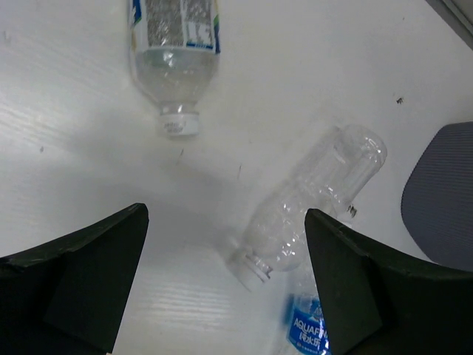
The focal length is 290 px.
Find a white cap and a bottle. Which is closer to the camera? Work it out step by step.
White cap: at (178, 125), depth ≈ 22.4 cm
Bottle: at (174, 46), depth ≈ 19.6 cm
Depths: 19.6 < 22.4
Answer: bottle
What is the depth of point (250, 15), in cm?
28.9
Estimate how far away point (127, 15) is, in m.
0.24
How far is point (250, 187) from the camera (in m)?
0.31
